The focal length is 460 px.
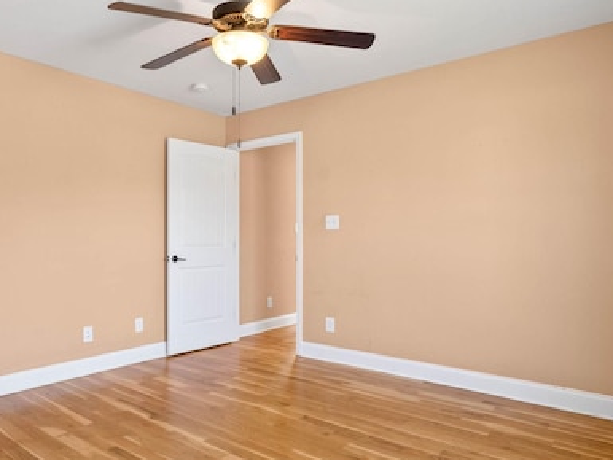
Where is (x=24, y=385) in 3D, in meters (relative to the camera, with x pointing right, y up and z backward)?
(-2.18, -1.21, -3.25)

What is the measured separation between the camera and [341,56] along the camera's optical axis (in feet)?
11.7

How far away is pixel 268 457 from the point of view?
2.42 meters

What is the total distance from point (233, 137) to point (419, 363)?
3.05 meters

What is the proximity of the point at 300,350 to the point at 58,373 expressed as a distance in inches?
87.4

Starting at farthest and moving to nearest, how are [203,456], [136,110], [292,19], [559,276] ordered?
[136,110] > [559,276] > [292,19] > [203,456]

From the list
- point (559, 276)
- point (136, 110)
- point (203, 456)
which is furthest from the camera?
point (136, 110)

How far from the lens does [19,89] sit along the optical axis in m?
3.26

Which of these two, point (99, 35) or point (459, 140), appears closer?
point (99, 35)

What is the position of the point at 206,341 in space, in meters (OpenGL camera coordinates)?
(-1.08, -1.18, -4.73)

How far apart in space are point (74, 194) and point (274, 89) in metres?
2.07

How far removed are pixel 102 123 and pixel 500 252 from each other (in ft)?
11.3

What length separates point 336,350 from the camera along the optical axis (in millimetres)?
4359

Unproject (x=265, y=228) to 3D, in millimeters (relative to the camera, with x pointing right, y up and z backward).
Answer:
(-548, 21, -5692)

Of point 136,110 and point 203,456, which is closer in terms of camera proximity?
point 203,456

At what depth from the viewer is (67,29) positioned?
2.85 meters

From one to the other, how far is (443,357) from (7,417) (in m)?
3.22

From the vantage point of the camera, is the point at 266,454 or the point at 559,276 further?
the point at 559,276

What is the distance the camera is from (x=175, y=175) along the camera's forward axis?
4.45 meters

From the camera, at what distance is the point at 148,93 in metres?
4.22

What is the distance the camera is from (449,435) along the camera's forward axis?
9.33 ft

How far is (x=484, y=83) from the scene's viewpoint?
3694mm

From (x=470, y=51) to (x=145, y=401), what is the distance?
3.52 meters
